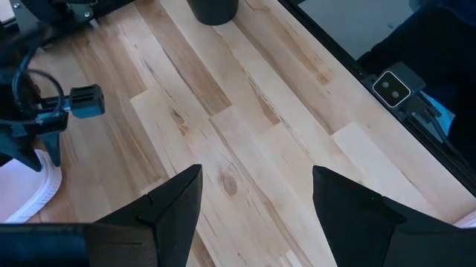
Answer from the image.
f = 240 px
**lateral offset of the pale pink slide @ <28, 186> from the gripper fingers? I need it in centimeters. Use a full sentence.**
The lateral move that lines the hand up with the pale pink slide @ <28, 186> is 29.7 cm left.

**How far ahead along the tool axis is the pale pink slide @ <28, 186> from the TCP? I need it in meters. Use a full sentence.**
The approach-axis offset between the TCP and the pale pink slide @ <28, 186> is 0.183 m.

